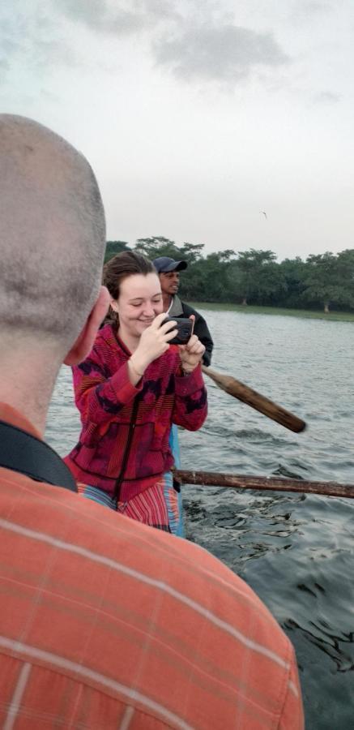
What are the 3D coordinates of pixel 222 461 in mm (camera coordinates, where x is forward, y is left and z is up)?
(8961, -724, -1532)

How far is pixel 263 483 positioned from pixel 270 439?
5414 mm

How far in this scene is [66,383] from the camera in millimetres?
16422

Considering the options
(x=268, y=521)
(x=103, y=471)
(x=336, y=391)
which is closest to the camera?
(x=103, y=471)

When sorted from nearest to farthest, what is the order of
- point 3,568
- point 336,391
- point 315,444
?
point 3,568
point 315,444
point 336,391

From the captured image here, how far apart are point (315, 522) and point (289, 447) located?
377cm

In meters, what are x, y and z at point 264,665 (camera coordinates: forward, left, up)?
(0.92, -0.14, -0.49)

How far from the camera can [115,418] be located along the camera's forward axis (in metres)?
3.59

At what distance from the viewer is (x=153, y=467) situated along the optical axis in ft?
12.0

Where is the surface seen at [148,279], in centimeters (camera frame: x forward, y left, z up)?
(384, 19, 58)

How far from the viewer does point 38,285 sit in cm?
107

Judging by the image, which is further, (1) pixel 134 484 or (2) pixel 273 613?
(2) pixel 273 613

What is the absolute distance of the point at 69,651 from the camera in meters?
0.80

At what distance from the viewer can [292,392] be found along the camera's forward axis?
1745 cm

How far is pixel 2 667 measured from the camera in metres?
0.76

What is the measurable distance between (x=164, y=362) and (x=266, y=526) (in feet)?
10.3

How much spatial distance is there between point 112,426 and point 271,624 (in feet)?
8.81

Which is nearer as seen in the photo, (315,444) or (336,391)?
(315,444)

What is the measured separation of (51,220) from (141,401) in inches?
104

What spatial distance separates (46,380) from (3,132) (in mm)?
514

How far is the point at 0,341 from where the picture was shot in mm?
1013

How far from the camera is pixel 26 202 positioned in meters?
1.06
